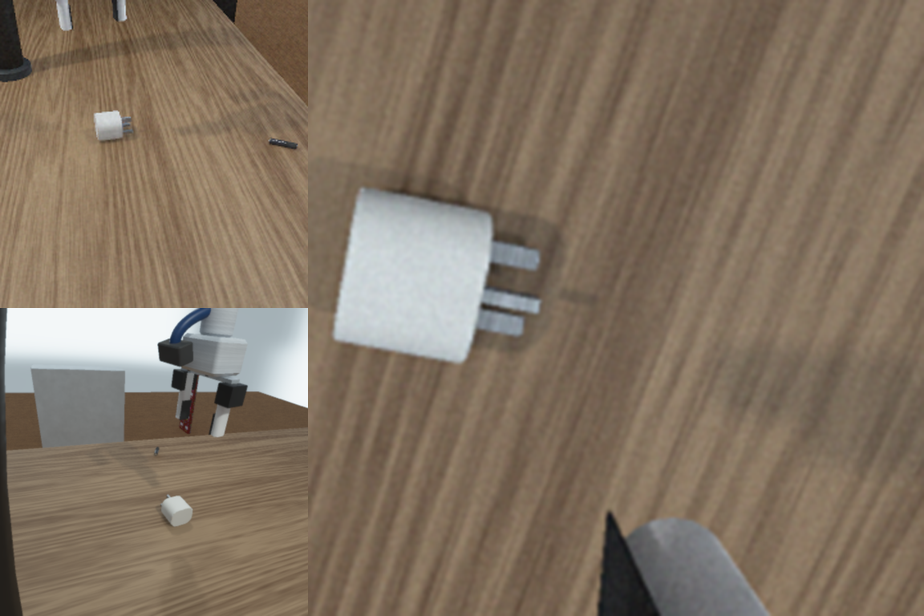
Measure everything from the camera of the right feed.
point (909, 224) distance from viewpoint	319mm
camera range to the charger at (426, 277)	244mm
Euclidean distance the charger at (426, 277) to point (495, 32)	81mm
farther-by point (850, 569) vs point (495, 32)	74mm
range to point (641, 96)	287mm
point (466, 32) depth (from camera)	269mm
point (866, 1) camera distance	298mm
